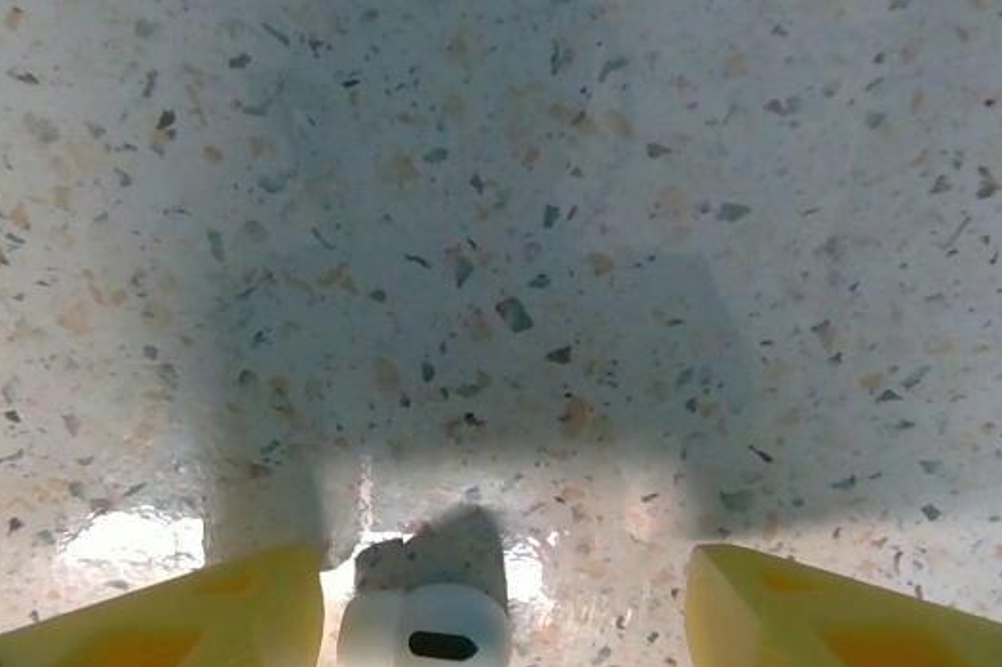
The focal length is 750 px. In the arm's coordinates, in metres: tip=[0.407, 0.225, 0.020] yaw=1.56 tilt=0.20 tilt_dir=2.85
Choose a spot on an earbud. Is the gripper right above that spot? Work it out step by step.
Earbud: at (432, 647)
Going straight down, the gripper lands at: (501, 572)
Error right in the image ≈ -0.009 m
Error up in the image ≈ -0.005 m
Image right, in the arm's axes = (cos(yaw), sin(yaw)) = (cos(1.56), sin(1.56)) = (0.011, 1.000)
Image up, in the arm's axes = (-sin(yaw), cos(yaw)) = (-1.000, 0.011)
Move = error right × image right + error up × image up = -0.009 × (0.011, 1.000) + (-0.005) × (-1.000, 0.011) = (0.005, -0.009) m
New position = tip + move = (0.407, 0.225) + (0.005, -0.009) = (0.412, 0.216) m
Distance to move = √(0.005² + (-0.009)²) = 0.010 m
Lined up (within 0.02 m)? 0.010 < 0.02, so yes
